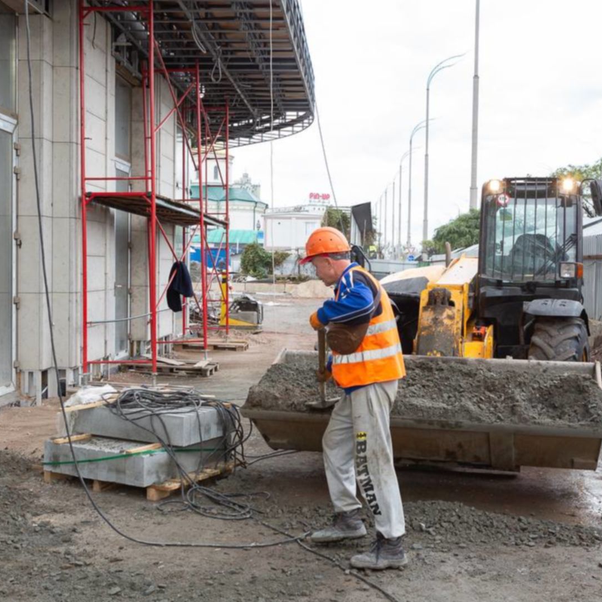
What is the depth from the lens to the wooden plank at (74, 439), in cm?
657.8
